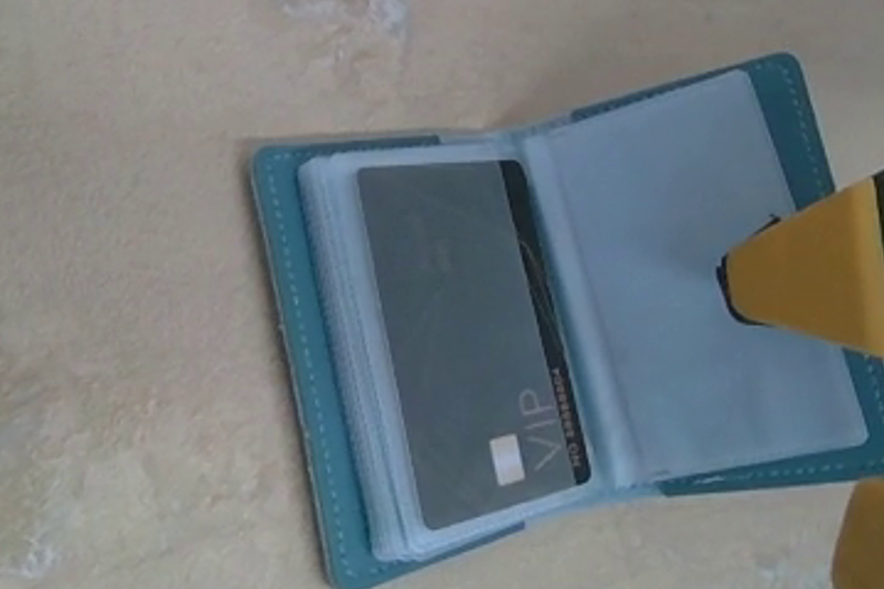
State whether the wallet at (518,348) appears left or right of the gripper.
right

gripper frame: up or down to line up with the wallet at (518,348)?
down

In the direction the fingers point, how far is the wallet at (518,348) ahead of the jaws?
~5.2 in

